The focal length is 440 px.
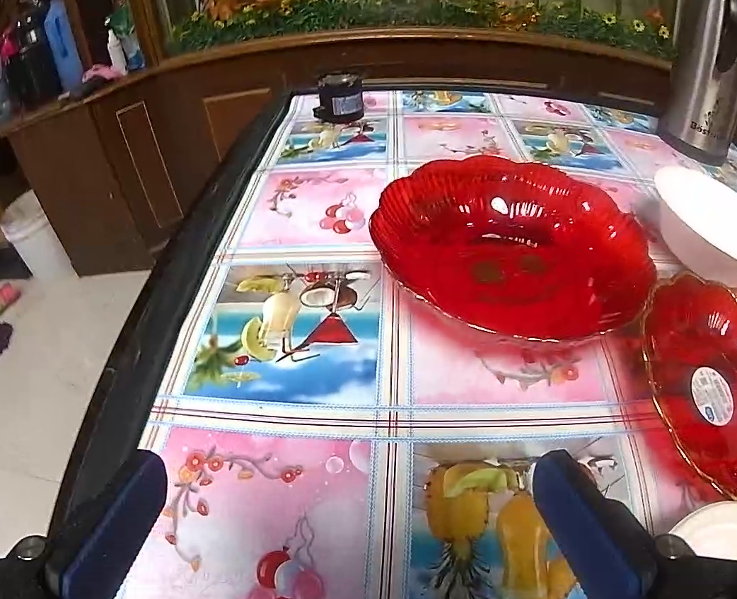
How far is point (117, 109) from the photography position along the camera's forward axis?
44.28 inches

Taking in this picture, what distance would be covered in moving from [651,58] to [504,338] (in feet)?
4.75

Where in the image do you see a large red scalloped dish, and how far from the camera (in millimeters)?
(511, 252), 336 millimeters

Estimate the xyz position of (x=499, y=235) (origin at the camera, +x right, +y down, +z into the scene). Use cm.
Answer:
(10.9, -5.4, 34.9)

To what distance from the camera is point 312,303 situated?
311 millimetres

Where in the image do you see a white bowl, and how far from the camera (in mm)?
(713, 227), 340 mm

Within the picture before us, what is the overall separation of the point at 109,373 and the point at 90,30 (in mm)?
1400

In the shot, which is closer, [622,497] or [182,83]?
[622,497]

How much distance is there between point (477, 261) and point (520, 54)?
1.13 m

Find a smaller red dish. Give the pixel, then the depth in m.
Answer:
(720, 393), 0.223 m

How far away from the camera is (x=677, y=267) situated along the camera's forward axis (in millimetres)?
319

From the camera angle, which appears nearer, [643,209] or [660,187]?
[660,187]

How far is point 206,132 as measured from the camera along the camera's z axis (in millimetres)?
1317

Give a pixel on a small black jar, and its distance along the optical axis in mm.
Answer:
(341,96), 517 mm

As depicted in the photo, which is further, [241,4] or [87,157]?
[87,157]

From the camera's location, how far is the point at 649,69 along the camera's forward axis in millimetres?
1073

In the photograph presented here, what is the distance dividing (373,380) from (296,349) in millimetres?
57

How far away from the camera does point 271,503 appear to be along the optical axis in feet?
0.68

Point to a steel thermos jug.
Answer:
(706, 61)

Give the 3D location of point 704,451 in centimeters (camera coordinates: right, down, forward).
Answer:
(20.5, 8.7, 19.3)

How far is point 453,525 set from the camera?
195 millimetres

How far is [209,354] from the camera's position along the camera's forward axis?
28.1 centimetres
